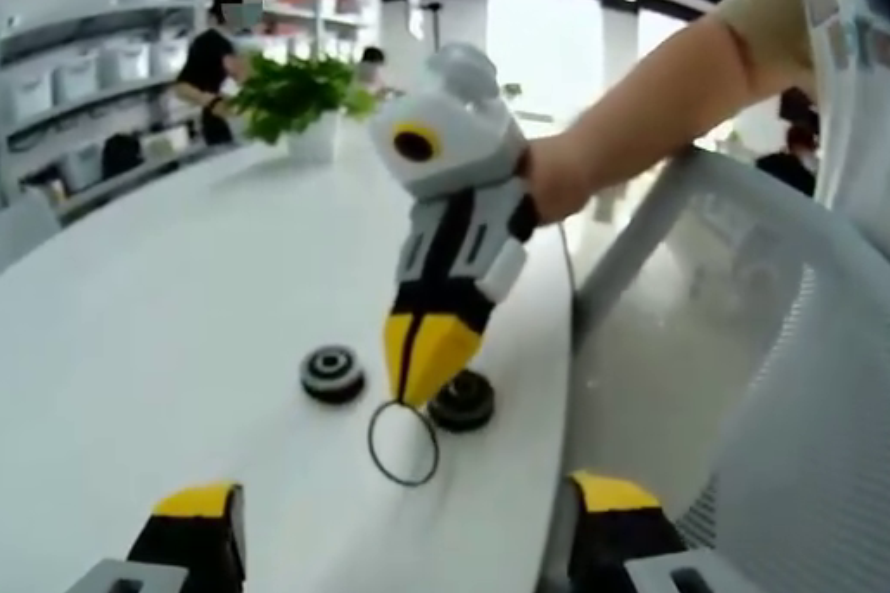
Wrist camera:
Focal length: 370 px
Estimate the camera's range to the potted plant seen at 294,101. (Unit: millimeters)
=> Depth: 717 mm.
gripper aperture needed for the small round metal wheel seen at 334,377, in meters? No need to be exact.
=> My estimate is 0.04 m.
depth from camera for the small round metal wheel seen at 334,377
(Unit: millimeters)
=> Looks like 232 mm.
